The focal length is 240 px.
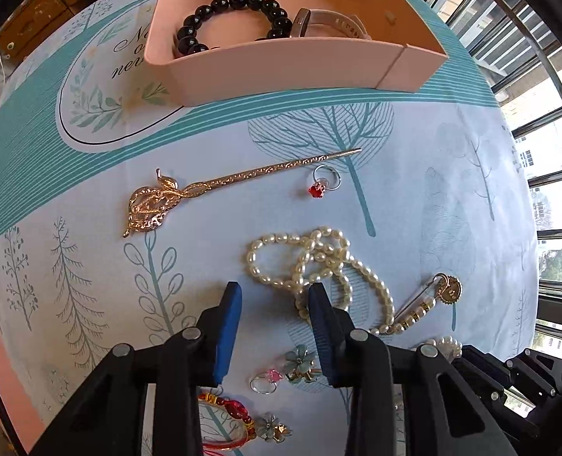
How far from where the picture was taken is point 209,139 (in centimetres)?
13.2

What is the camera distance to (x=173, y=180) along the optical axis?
12.4cm

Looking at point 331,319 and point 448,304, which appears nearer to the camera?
point 331,319

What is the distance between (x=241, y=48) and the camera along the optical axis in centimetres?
8.9

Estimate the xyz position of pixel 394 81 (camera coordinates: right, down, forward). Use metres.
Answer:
(0.078, -0.100, 0.126)

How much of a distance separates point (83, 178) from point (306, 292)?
17.4 cm

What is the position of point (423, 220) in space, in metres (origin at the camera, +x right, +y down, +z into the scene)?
(0.092, -0.005, 0.135)

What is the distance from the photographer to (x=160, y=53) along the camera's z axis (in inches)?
3.91

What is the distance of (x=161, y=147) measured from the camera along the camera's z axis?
13.0 centimetres

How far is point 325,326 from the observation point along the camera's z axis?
0.281 ft

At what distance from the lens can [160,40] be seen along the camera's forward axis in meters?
0.098

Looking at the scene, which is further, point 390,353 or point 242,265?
point 242,265

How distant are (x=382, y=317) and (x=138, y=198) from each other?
16.4cm

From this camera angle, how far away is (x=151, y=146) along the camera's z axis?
13.0cm

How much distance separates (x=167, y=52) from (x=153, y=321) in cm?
17.7

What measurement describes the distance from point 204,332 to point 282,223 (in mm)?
74

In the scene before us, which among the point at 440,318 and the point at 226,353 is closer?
the point at 226,353

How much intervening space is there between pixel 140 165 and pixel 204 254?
7.3 cm

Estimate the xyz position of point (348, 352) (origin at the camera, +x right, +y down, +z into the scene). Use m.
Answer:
(0.024, 0.043, 0.072)

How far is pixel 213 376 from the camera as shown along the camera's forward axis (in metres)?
0.061

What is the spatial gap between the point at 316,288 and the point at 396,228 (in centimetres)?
6.3
